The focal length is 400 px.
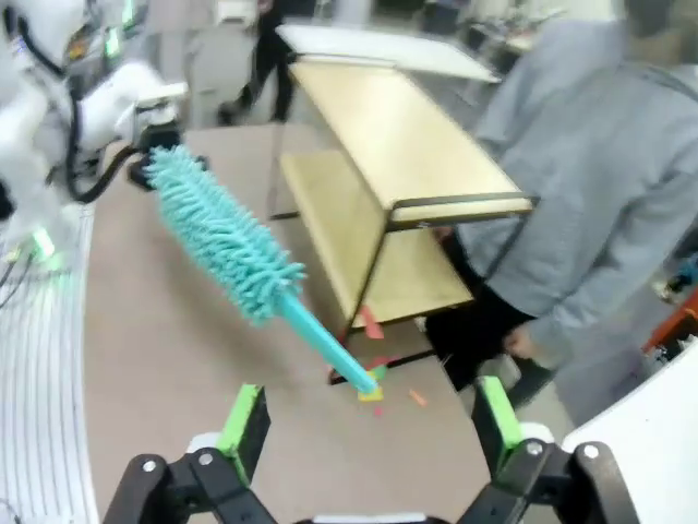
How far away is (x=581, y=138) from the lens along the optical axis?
565 millimetres

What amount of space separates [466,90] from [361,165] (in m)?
3.370

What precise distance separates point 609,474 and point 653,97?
669 mm

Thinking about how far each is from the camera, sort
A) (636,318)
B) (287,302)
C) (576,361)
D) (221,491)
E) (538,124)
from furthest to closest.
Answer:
1. (636,318)
2. (576,361)
3. (538,124)
4. (287,302)
5. (221,491)

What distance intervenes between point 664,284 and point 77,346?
13.018 ft

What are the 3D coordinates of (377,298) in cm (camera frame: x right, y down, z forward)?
(4.2, 3.7, 53.3)

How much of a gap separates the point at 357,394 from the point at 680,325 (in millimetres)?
2235

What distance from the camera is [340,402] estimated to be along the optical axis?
1.936 ft

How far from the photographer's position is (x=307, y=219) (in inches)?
24.05

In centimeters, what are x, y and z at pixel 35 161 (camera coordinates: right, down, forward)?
(-67.0, -23.7, 63.2)

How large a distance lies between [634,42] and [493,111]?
15.13 inches

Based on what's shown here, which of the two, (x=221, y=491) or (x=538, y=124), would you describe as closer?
(x=221, y=491)

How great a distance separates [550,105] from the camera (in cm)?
60.1

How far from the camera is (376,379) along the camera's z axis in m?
0.627

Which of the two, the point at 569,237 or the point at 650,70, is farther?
the point at 569,237

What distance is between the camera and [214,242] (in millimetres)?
425

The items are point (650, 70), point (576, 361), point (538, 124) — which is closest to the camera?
point (650, 70)

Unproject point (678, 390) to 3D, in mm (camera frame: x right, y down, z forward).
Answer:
(870, 311, 731)

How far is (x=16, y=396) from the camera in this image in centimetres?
56.7

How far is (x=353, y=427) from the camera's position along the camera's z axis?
1.857ft

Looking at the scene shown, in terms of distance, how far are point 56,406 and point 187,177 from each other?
54.1 cm

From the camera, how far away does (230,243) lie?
1.380ft

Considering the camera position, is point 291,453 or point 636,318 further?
point 636,318
